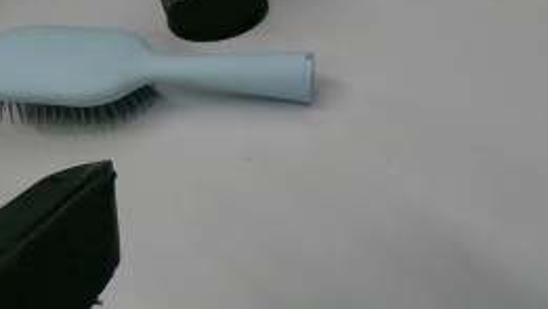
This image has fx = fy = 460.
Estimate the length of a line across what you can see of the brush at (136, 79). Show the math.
Real span: about 5.2 cm
Edges: (136, 34), (136, 114)
Span in pixels = 114 - 34 = 80 px
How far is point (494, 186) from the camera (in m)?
0.23
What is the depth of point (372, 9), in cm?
34.4
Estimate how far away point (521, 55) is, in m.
0.29
